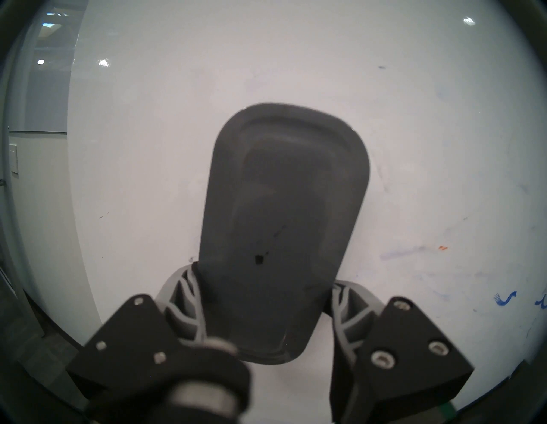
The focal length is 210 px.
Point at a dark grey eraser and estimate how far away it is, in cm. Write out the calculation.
Pixel: (284, 225)
Edge pixels: (204, 211), (343, 256)
Size in the image = sqrt((343 - 204)^2 + (256 - 211)^2) = 146 px
True size ≈ 6.5 cm
Depth = focal length * true size / size in the image = 210 * 6.5 / 146 = 9.3 cm
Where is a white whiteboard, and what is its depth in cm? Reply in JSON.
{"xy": [414, 118], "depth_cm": 7.9}
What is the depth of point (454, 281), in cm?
9.4
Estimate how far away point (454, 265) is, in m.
0.092
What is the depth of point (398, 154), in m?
0.084
